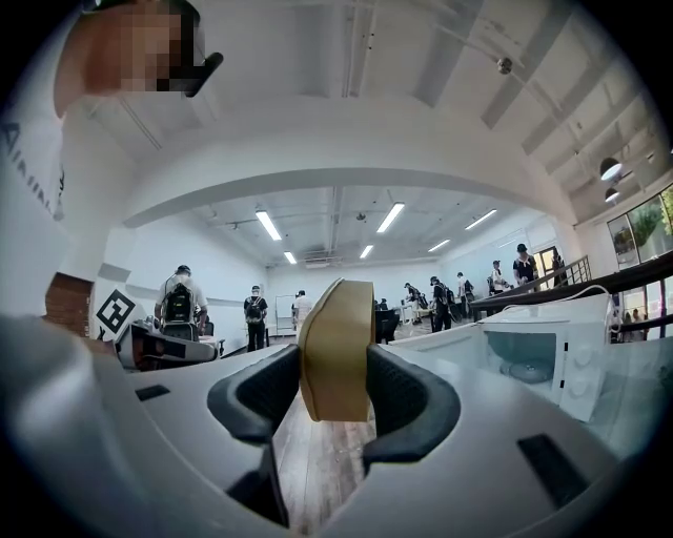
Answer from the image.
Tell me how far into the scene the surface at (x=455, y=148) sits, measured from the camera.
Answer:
1.35m.
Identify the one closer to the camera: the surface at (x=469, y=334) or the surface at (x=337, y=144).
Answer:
The surface at (x=469, y=334).
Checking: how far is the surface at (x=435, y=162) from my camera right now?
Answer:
1.24m.
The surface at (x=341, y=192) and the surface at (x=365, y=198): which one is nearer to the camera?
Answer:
The surface at (x=341, y=192).
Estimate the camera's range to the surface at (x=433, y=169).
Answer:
1.21m.
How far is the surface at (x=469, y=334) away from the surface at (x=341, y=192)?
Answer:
3.36m.
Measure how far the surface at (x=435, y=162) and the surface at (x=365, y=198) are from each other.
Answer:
2.65m.
